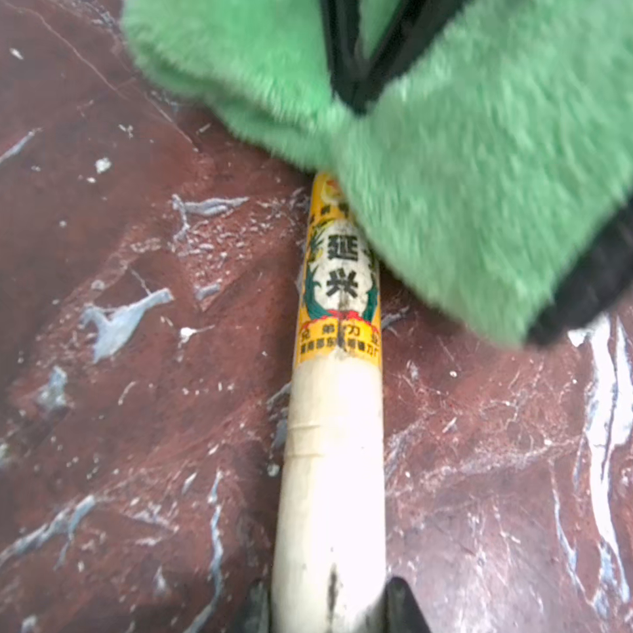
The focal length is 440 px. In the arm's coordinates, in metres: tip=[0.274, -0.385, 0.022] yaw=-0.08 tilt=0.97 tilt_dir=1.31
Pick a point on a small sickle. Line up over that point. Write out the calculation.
Small sickle: pixel (329, 500)
Where the gripper would land: (327, 596)
Offset right in the picture ~ -0.003 m
Offset up in the picture ~ 0.017 m
Picture right, in the arm's axes = (cos(yaw), sin(yaw)) = (cos(-0.08), sin(-0.08)) = (0.997, -0.080)
Picture up, in the arm's axes = (-sin(yaw), cos(yaw)) = (0.080, 0.997)
Move = offset right * picture right + offset up * picture up = -0.003 * (0.997, -0.080) + 0.017 * (0.080, 0.997) = (-0.002, 0.017) m
Target = tip + move = (0.274, -0.385) + (-0.002, 0.017) = (0.272, -0.368) m
Length of the move = sqrt((-0.002)**2 + 0.017**2) = 0.017 m
Lined up already (within 0.02 m)? 0.017 < 0.02, so yes
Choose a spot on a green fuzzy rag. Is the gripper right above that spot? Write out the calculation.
Green fuzzy rag: pixel (482, 159)
Where the gripper would land: (327, 596)
Offset right in the picture ~ 0.019 m
Offset up in the picture ~ 0.075 m
Picture right, in the arm's axes = (cos(yaw), sin(yaw)) = (cos(-0.08), sin(-0.08)) = (0.997, -0.080)
Picture up, in the arm's axes = (-sin(yaw), cos(yaw)) = (0.080, 0.997)
Move = offset right * picture right + offset up * picture up = 0.019 * (0.997, -0.080) + 0.075 * (0.080, 0.997) = (0.025, 0.073) m
Target = tip + move = (0.274, -0.385) + (0.025, 0.073) = (0.299, -0.312) m
Length of the move = sqrt(0.025**2 + 0.073**2) = 0.077 m
Lined up (within 0.02 m)? 0.077 >= 0.02, so no
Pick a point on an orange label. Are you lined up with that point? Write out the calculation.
Orange label: pixel (338, 282)
Where the gripper would land: (327, 596)
Offset right in the picture ~ -0.001 m
Offset up in the picture ~ 0.066 m
Picture right, in the arm's axes = (cos(yaw), sin(yaw)) = (cos(-0.08), sin(-0.08)) = (0.997, -0.080)
Picture up, in the arm's axes = (-sin(yaw), cos(yaw)) = (0.080, 0.997)
Move = offset right * picture right + offset up * picture up = -0.001 * (0.997, -0.080) + 0.066 * (0.080, 0.997) = (0.004, 0.066) m
Target = tip + move = (0.274, -0.385) + (0.004, 0.066) = (0.278, -0.319) m
Length of the move = sqrt(0.004**2 + 0.066**2) = 0.066 m
Lined up (within 0.02 m)? 0.066 >= 0.02, so no
